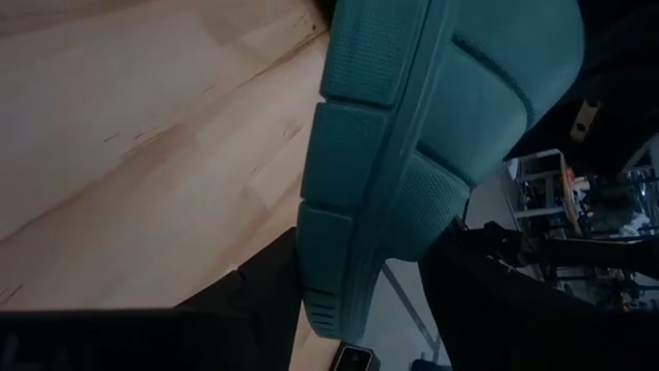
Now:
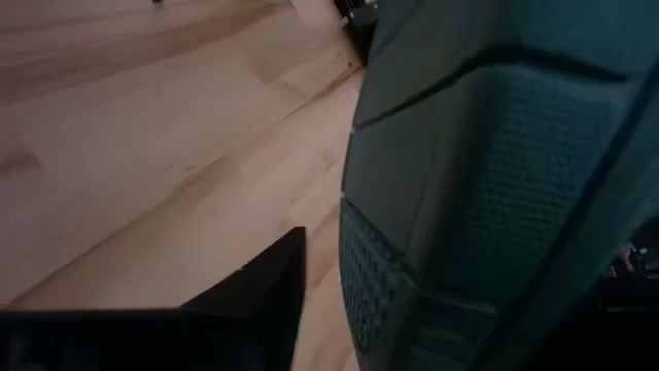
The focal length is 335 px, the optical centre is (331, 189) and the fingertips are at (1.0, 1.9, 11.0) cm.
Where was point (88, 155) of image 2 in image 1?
[16, 122]
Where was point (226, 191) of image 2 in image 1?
[181, 160]
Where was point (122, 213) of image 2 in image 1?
[62, 186]
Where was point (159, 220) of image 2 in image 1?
[106, 192]
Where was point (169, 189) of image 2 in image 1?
[116, 159]
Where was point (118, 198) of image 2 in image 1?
[57, 169]
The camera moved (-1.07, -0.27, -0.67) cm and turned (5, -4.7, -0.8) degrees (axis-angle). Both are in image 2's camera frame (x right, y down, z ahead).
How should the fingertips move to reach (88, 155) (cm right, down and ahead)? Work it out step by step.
Match in image 1: (16, 122)
Lens distortion: small
Corrected for the turn = (16, 122) rotated by (-5, 4.7, 0.8) degrees = (68, 152)
Parallax in x = 68 - 88 = -20 px
Pixels from centre = 68 - 331 = -263 px
Depth = (focal length * move right - pixels from centre * move ahead) / parallax = (335 * (-1.07) - (-263) * (-0.67)) / (-20) = (-358.45 - 176.21) / (-20) = -534.66 / (-20) = 26.7 cm
Right of the camera: about -19.7 cm
Down from the camera: about -2.7 cm
Offset = (right, down, depth) - fingertips = (-19.7, -2.7, 26.7) - (1.0, 1.9, 11.0) = (-20.7, -4.6, 15.7) cm
Between the fingers? no
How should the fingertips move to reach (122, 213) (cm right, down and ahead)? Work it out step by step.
Match in image 1: (62, 186)
Lens distortion: small
Corrected for the turn = (62, 186) rotated by (-5, 4.7, 0.8) degrees = (104, 211)
Parallax in x = 104 - 122 = -18 px
Pixels from centre = 104 - 331 = -227 px
Depth = (focal length * move right - pixels from centre * move ahead) / parallax = (335 * (-1.07) - (-227) * (-0.67)) / (-18) = (-358.45 - 152.09) / (-18) = -510.54 / (-18) = 28.4 cm
Right of the camera: about -18.0 cm
Down from the camera: about 2.1 cm
Offset = (right, down, depth) - fingertips = (-18.0, 2.1, 28.4) - (1.0, 1.9, 11.0) = (-19.0, 0.2, 17.4) cm
Between the fingers? no
